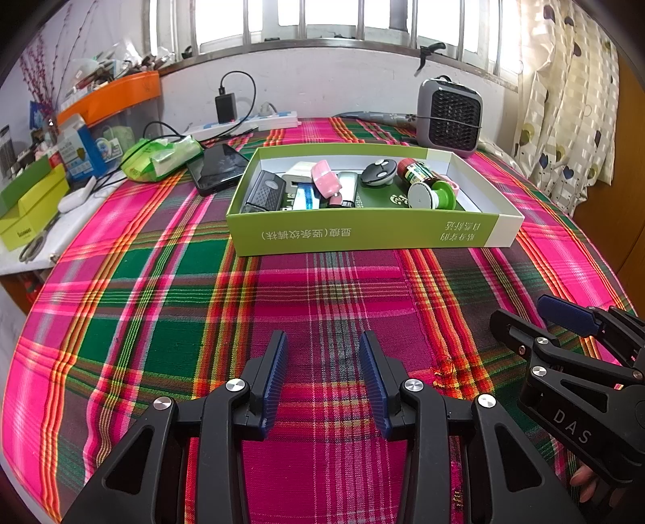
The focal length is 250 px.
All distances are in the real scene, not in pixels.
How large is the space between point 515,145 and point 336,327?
728mm

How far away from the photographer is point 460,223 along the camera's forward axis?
158mm

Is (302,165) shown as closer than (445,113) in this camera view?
Yes

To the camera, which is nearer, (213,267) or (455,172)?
(213,267)

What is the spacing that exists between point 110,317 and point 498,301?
281 millimetres

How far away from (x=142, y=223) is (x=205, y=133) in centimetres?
31.4

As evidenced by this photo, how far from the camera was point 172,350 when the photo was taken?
120 mm

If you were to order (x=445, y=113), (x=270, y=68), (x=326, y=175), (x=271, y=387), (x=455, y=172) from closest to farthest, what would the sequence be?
(x=271, y=387) → (x=326, y=175) → (x=455, y=172) → (x=445, y=113) → (x=270, y=68)

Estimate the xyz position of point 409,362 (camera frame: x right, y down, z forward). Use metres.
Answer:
(0.045, 0.046, 0.117)

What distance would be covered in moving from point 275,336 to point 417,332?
0.078 meters

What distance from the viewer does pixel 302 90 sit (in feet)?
1.589

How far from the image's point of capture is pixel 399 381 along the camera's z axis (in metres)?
0.079

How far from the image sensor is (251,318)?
0.450 ft

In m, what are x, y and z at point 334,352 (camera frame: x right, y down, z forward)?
(0.007, 0.040, 0.123)

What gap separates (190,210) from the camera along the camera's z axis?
22.2 cm

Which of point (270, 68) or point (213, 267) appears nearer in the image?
point (213, 267)

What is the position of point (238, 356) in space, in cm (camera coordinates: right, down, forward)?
(-4.4, 4.3, 12.0)

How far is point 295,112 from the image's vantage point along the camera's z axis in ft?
1.486

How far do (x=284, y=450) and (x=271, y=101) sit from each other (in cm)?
66.0

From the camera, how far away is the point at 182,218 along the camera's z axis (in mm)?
213

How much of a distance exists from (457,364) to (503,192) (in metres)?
0.286

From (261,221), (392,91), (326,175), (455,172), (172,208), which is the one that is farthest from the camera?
(392,91)

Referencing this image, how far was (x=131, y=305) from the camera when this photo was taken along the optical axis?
140 millimetres
